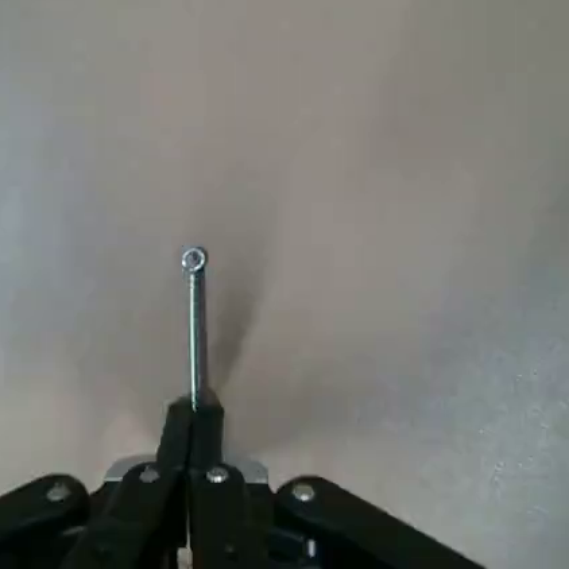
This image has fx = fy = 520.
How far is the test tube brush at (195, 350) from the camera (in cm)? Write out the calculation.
Actual size ≈ 4.6 cm
Opposite edges: (194, 247), (197, 407)
Size in the image = sqrt((197 - 194)^2 + (407 - 247)^2) = 160 px
Depth = focal length * actual size / size in the image = 520 * 4.6 / 160 = 14.9 cm
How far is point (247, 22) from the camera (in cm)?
14.1
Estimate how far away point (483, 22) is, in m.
0.138
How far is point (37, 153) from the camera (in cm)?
15.0
